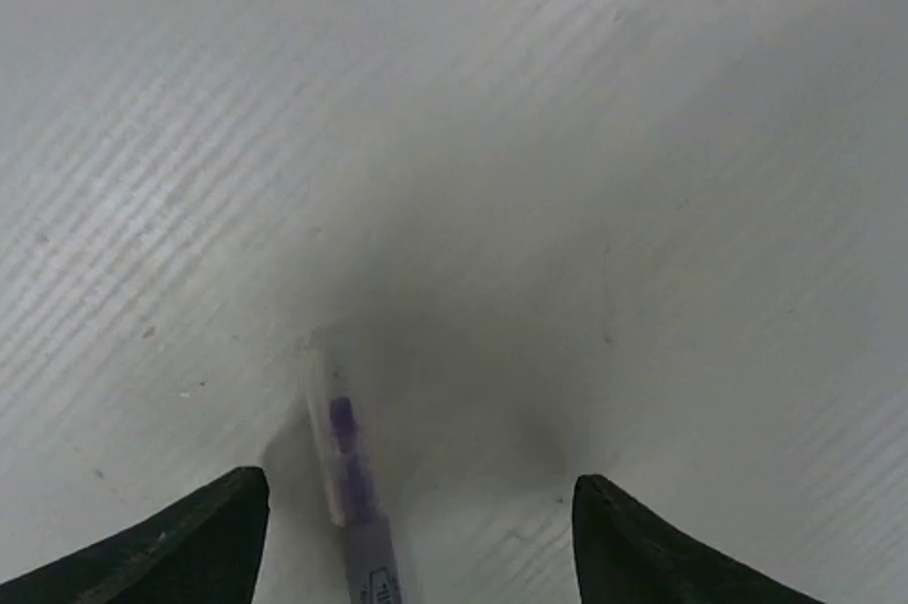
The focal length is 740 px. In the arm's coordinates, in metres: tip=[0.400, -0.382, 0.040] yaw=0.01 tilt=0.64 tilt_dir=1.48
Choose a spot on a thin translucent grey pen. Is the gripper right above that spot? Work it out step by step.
Thin translucent grey pen: at (378, 601)
Where the gripper would land: (415, 481)
Gap right in the picture ≈ -0.008 m
Gap up in the picture ≈ -0.028 m
Picture right, in the arm's axes = (cos(yaw), sin(yaw)) = (cos(0.01), sin(0.01)) = (1.000, 0.010)
Picture up, in the arm's axes = (-sin(yaw), cos(yaw)) = (-0.010, 1.000)
Move = gap right × picture right + gap up × picture up = -0.008 × (1.000, 0.010) + (-0.028) × (-0.010, 1.000) = (-0.008, -0.028) m
New position = tip + move = (0.400, -0.382) + (-0.008, -0.028) = (0.392, -0.410) m
Distance to move = √((-0.008)² + (-0.028)²) = 0.029 m
Lined up (within 0.02 m)? 0.029 ≥ 0.02, so no
